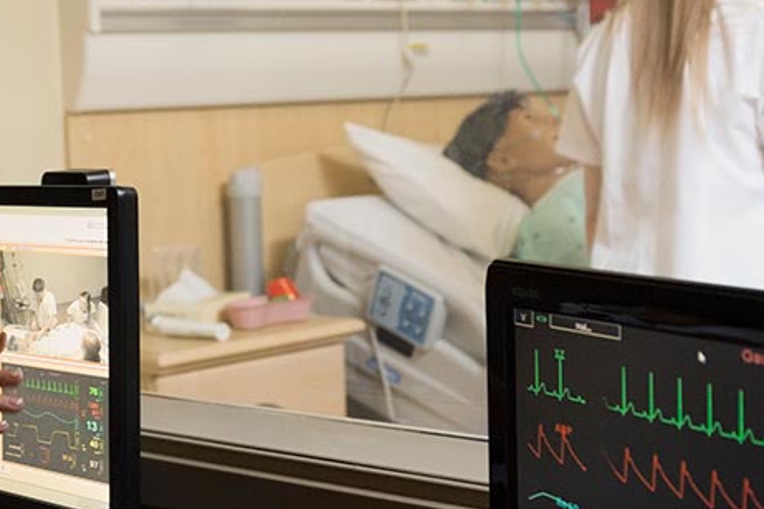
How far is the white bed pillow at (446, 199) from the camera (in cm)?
311.1
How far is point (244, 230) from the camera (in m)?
3.311
